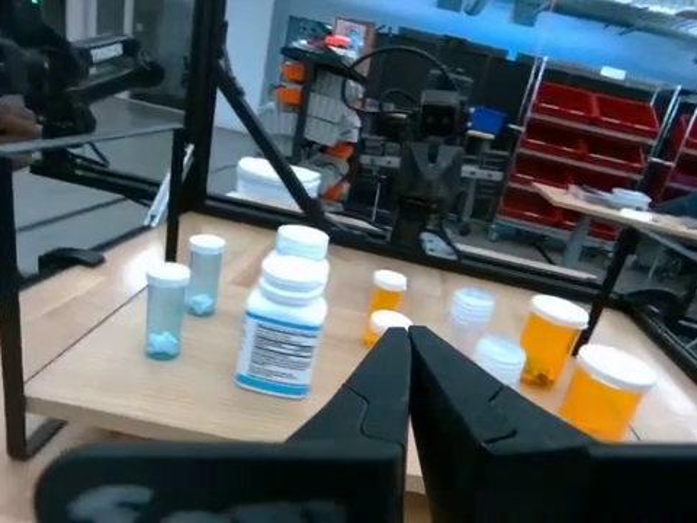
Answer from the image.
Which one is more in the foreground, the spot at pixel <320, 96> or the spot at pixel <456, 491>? The spot at pixel <456, 491>
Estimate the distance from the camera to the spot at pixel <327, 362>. Approximately 1.2 ft
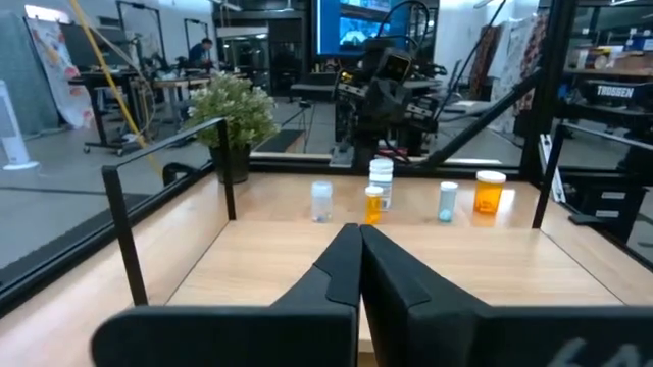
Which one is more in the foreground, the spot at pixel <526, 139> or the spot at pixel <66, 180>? The spot at pixel <526, 139>
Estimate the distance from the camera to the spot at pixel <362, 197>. Approximately 2.1 ft
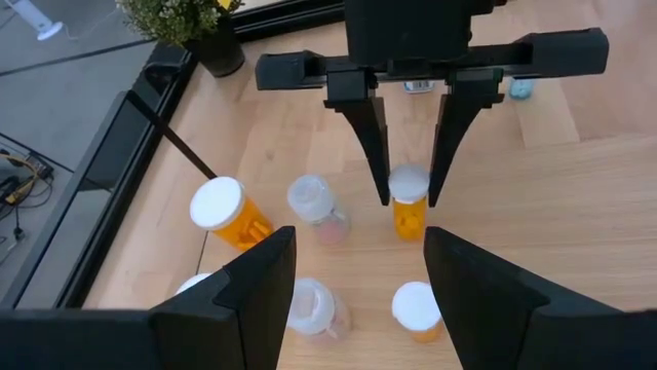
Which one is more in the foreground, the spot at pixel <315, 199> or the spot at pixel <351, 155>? The spot at pixel <315, 199>
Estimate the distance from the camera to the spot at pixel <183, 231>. Approximately 1.3 ft
